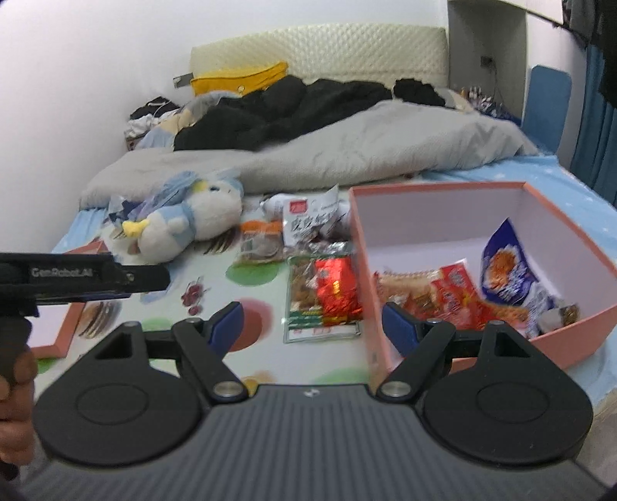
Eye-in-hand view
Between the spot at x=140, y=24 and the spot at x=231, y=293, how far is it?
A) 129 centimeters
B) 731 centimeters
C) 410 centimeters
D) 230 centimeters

D)

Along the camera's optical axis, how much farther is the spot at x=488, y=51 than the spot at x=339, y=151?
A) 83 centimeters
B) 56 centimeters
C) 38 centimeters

A)

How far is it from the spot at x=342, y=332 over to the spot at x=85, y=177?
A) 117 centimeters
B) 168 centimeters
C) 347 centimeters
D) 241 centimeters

B)

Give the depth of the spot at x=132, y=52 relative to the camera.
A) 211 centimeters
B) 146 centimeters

B)

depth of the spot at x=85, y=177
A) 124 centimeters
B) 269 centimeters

A)

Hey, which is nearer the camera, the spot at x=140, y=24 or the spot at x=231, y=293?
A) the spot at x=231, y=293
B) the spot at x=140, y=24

A)

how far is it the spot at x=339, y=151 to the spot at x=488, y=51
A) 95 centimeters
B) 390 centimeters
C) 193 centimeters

C)

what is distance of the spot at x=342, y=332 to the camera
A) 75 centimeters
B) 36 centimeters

B)

